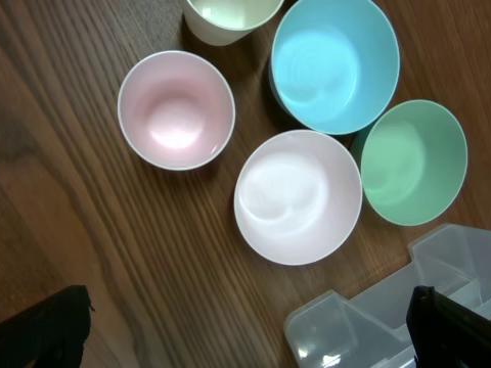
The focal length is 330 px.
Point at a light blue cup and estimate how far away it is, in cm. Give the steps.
Location: (336, 60)
Edges: (271, 67), (399, 67)
Size in pixels = 399 − 271 = 128 px
Real size ≈ 11.4 cm
Depth = focal length × real size / size in pixels = 330 × 11.4 / 128 = 29.4 cm
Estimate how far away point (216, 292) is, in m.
0.330
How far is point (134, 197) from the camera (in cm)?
29.9
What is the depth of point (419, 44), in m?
0.348
